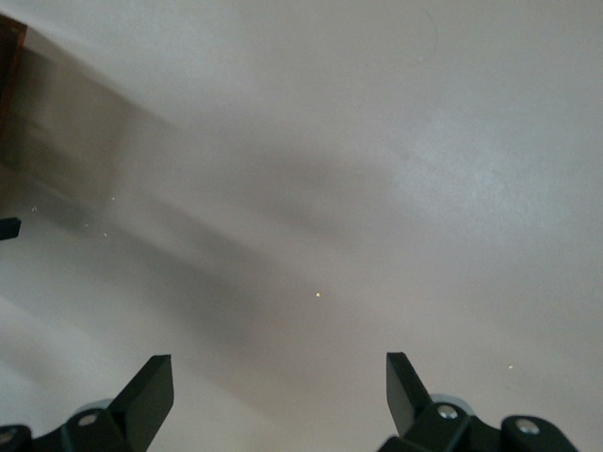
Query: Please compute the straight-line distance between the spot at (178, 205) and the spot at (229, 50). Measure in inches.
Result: ~8.1 in
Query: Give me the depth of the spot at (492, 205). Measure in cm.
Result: ~41.0 cm
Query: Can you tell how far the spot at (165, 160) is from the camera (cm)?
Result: ~47.7 cm
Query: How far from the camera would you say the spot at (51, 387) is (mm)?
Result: ~591 mm
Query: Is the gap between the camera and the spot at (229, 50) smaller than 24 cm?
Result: no
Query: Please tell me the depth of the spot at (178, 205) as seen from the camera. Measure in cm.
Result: ~48.5 cm
